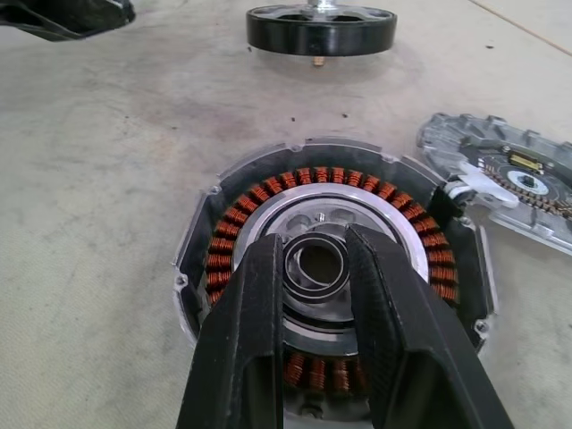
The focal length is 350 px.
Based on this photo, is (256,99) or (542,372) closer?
(542,372)

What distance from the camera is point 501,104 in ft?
0.599

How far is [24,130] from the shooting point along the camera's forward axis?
0.173 metres

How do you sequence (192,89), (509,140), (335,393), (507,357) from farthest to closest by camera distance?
(192,89)
(509,140)
(507,357)
(335,393)

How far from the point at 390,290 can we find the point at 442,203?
57 mm

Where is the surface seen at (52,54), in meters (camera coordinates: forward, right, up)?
(0.218, -0.143, 0.100)

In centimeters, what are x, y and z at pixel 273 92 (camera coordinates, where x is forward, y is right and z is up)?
(19.0, -0.4, 6.6)

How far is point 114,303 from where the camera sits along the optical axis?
0.117 metres

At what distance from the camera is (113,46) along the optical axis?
0.735ft

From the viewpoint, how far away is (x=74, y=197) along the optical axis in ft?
0.479

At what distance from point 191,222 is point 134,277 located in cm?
3.6

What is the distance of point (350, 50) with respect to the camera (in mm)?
168

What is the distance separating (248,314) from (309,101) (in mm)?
145

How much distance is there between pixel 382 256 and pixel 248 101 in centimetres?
13.6

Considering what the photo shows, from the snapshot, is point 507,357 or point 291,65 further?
point 291,65

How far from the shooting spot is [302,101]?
185mm

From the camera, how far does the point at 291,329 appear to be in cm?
8.9

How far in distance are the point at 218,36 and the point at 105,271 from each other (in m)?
0.175

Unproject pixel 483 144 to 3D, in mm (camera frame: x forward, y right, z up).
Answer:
(149, 86, 30)

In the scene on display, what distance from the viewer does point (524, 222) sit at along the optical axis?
10.1 cm

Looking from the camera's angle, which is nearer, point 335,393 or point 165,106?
point 335,393

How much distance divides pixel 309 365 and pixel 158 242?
7.5 centimetres

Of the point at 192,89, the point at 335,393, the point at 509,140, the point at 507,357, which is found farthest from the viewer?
the point at 192,89
